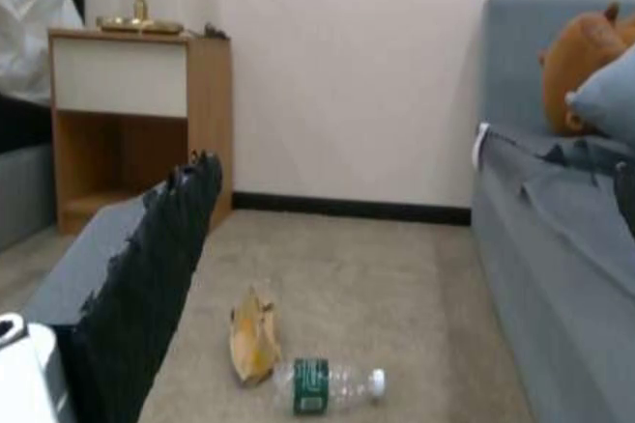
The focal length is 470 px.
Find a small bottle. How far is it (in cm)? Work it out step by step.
Location: (312, 387)
Opposite edges: (274, 386), (385, 386)
Size in the image = 385 − 274 = 111 px
True size ≈ 19.3 cm
Depth = focal length × true size / size in the image = 470 × 19.3 / 111 = 81.7 cm
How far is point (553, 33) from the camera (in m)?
1.38
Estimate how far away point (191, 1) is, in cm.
158.2
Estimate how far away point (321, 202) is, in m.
1.64
